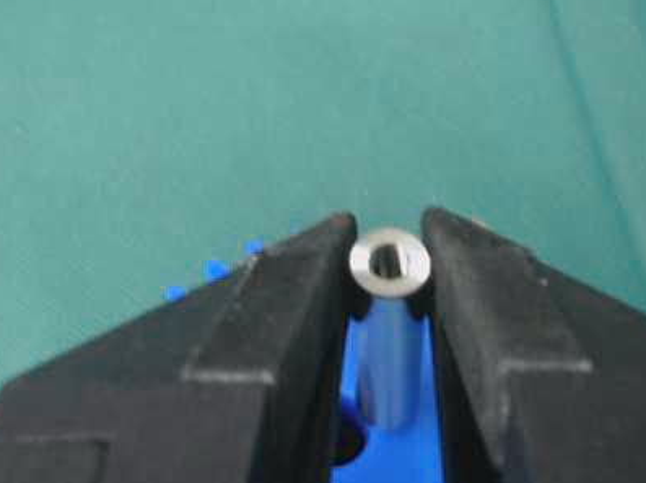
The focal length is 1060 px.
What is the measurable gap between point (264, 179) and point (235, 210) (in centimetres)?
1.1

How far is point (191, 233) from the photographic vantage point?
24.8cm

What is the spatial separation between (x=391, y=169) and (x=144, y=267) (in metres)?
0.06

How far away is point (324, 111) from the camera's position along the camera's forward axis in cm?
26.2

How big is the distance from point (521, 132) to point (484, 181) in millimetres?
17

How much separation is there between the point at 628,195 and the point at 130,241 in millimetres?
118

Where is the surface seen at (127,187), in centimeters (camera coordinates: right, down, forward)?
(-4.6, -1.3, 25.4)

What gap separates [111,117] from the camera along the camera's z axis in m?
0.26

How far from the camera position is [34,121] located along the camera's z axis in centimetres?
26.2

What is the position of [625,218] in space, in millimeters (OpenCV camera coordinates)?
(72, -5, 248)

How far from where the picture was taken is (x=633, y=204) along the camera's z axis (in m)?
0.25

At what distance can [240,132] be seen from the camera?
10.23 inches

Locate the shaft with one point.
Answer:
(391, 347)

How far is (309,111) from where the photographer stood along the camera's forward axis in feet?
0.86

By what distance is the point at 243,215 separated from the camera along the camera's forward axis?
0.25 meters
